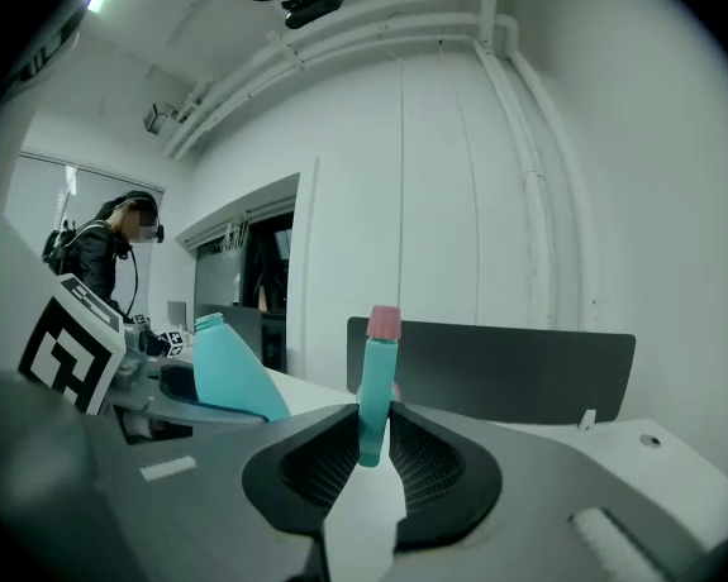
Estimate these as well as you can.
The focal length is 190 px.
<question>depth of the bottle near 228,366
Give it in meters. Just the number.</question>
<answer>0.131</answer>
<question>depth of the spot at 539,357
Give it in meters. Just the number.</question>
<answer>0.316</answer>
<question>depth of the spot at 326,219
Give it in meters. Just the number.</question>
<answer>0.884</answer>
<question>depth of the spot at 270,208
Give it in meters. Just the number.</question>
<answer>1.260</answer>
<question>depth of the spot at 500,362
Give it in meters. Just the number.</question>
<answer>0.358</answer>
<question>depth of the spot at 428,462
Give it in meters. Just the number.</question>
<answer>0.062</answer>
